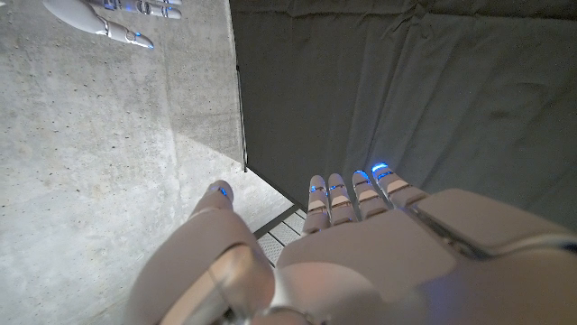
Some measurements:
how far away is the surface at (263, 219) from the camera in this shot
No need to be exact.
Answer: About 74 in.
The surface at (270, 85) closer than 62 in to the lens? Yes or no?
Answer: Yes.
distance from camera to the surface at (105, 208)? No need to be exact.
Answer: About 34 in.
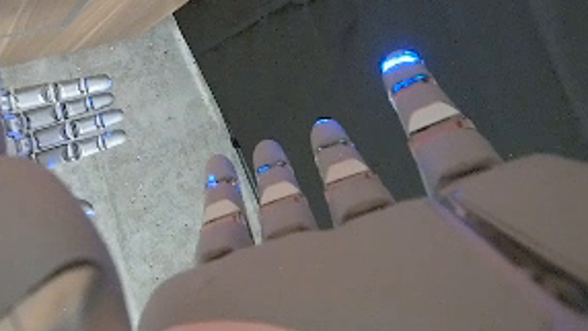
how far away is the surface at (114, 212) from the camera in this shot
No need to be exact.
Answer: About 38 in.
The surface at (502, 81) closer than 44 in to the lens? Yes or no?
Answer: Yes.
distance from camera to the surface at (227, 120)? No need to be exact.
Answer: About 43 in.
